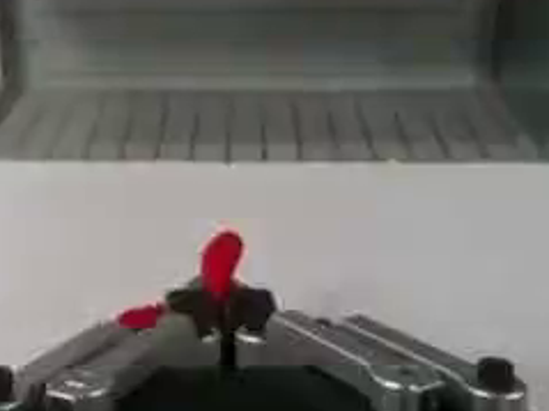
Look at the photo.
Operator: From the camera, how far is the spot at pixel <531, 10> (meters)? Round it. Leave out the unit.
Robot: 1.26
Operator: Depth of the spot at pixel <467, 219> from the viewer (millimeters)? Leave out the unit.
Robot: 356
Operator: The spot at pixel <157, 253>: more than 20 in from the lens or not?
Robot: Nope.
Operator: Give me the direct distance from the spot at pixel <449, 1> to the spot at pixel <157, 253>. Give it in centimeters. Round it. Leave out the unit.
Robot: 117
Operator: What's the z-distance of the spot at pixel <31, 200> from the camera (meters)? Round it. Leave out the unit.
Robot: 0.36
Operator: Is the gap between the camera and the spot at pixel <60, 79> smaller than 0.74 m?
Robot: Nope.
